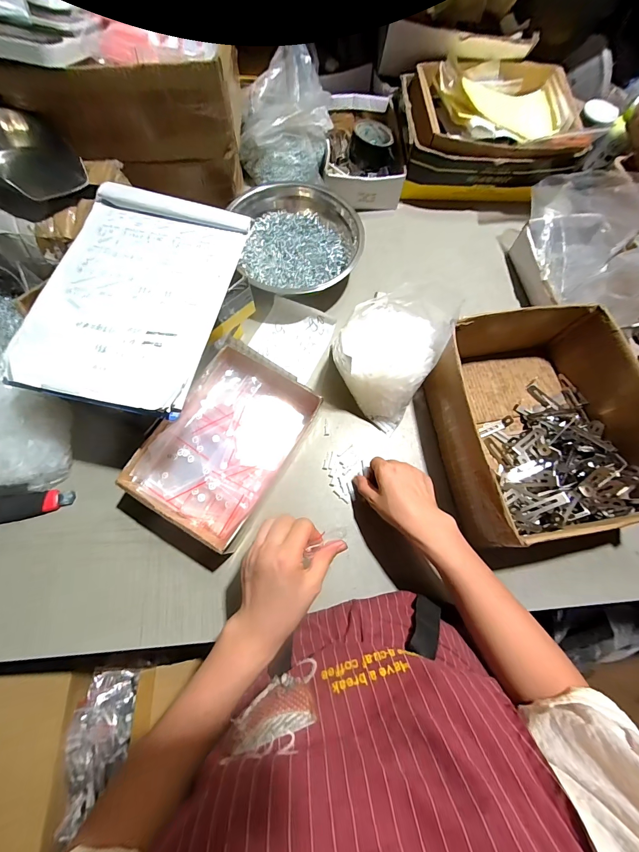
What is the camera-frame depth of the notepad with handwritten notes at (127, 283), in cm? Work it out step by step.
Edges: (164, 196), (85, 401)
True size across the view: about 28.2 cm
Size in pixels = sqrt((164 - 85)^2 + (401 - 196)^2) = 220 px
Focal length: about 330 px
Distance = focal length * true size / size in pixels = 330 * 28.2 / 220 = 42.3 cm
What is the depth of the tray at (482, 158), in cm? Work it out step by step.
Edges: (402, 133), (598, 133)
True size across the view: about 40.7 cm
Size in pixels = 598 - 402 = 196 px
Distance = focal length * true size / size in pixels = 330 * 40.7 / 196 = 68.5 cm
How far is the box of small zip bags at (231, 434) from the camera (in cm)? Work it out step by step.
Edges: (273, 364), (170, 523)
True size across the view: about 28.2 cm
Size in pixels = sqrt((273 - 170)^2 + (523 - 364)^2) = 189 px
Distance = focal length * true size / size in pixels = 330 * 28.2 / 189 = 49.2 cm
